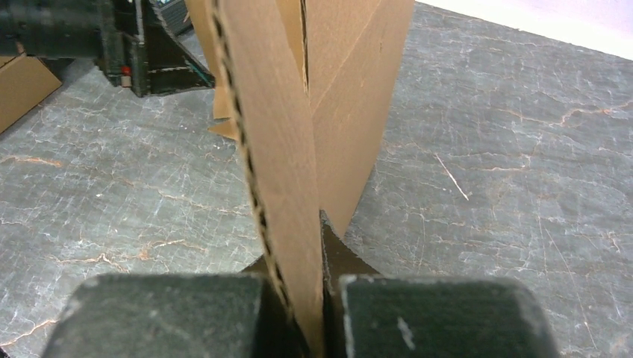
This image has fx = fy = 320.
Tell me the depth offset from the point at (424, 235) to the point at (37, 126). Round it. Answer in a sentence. Relative to the camera, the point at (37, 126) is deeper than the point at (424, 235) by 10 centimeters.
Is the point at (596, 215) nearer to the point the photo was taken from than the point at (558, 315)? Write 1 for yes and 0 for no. 0
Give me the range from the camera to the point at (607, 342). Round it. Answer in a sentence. The distance between the lens and the point at (607, 342) is 29 centimeters.
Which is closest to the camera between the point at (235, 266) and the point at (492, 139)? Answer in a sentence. Between the point at (492, 139) and the point at (235, 266), the nearer to the camera turns out to be the point at (235, 266).
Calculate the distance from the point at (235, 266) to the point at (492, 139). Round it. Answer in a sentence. Between the point at (235, 266) and the point at (492, 139), the distance is 34 centimeters.
